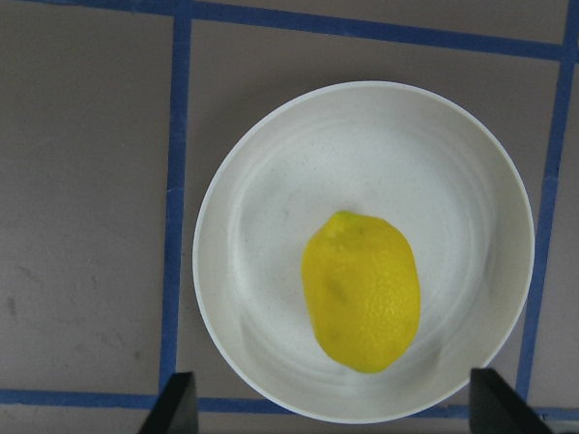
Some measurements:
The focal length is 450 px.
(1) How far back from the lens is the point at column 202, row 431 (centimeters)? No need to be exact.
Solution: 29 cm
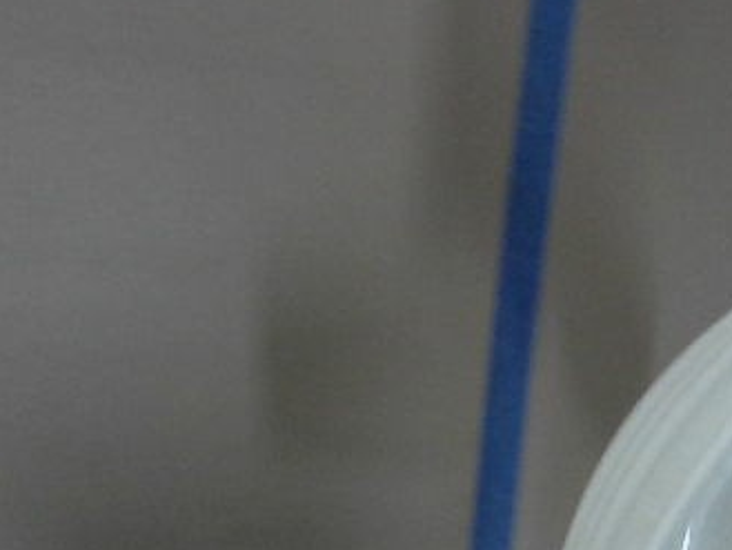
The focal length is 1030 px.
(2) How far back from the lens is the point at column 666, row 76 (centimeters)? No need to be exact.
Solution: 22 cm
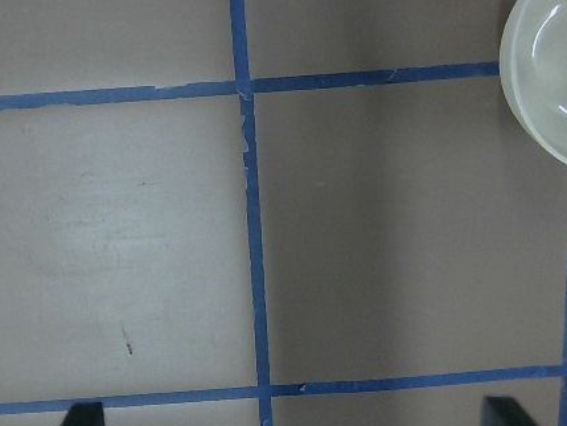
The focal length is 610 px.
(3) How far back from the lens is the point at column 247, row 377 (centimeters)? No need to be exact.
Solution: 49 cm
